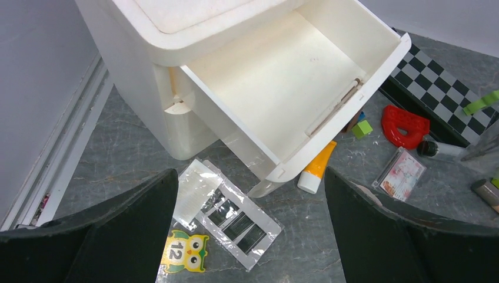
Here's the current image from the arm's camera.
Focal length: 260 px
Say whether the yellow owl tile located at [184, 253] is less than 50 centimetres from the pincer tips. yes
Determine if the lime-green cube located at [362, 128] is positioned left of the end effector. no
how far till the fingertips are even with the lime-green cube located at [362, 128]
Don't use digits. twenty-five centimetres
